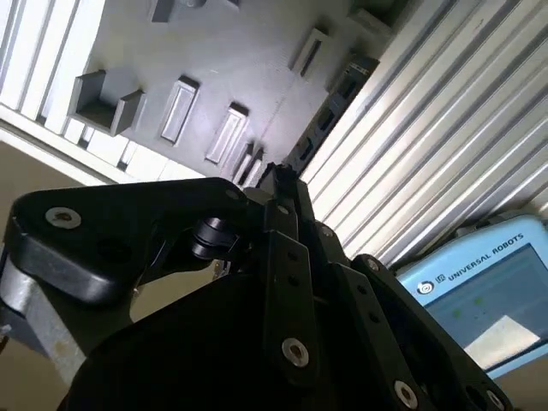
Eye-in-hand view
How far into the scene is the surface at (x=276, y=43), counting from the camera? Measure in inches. 10.7
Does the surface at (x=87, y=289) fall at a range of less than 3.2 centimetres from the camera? no
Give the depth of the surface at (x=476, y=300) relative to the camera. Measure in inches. 14.4
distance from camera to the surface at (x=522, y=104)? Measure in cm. 29.8
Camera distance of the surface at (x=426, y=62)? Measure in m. 0.282
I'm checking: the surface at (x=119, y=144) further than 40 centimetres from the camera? no
